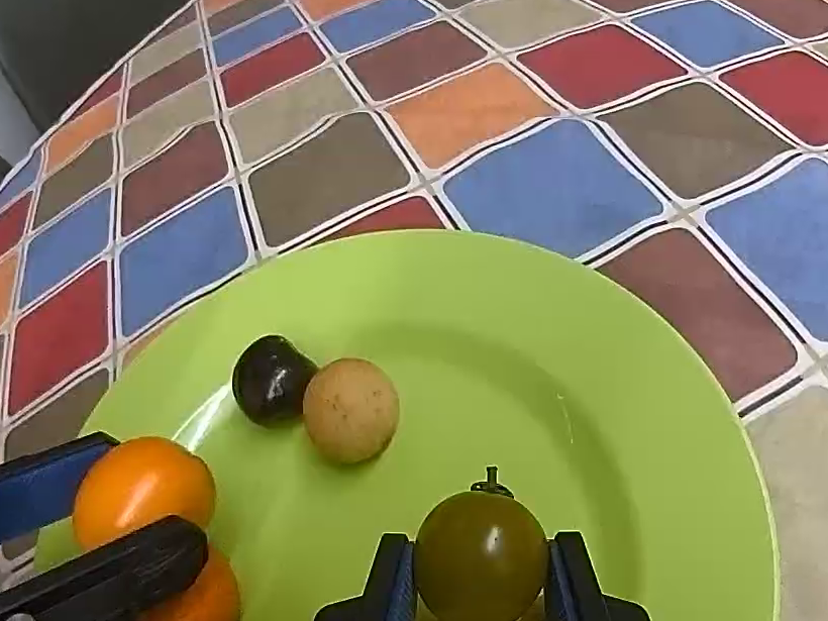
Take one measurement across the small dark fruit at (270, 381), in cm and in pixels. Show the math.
Real size ≈ 2.7 cm
Edges: (254, 421), (287, 340)
Apparent size = √((287 - 254)² + (421 - 340)²) = 87 px
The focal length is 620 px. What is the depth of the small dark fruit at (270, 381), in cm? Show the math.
Distance from the camera = focal length × real size / apparent size = 620 × 2.7 / 87 = 19.2 cm
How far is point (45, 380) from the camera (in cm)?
23.6
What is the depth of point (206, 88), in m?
0.35
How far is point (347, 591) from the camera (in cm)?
16.1
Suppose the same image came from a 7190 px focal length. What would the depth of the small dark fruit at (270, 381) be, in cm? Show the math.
Distance from the camera = focal length × real size / apparent size = 7190 × 2.7 / 87 = 223.1 cm
